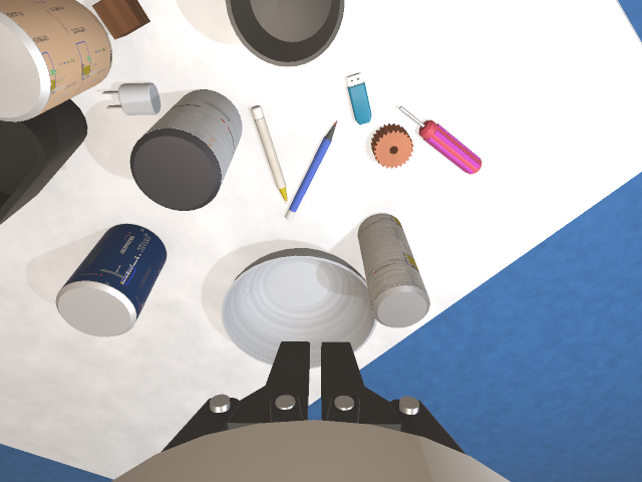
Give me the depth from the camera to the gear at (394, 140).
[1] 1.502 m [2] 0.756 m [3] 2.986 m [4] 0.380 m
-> 4
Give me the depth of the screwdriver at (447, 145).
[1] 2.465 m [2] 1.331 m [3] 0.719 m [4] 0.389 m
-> 4
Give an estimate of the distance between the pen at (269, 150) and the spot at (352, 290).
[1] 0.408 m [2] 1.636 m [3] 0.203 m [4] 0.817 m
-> 3
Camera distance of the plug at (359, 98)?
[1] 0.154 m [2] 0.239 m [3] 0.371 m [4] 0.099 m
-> 3
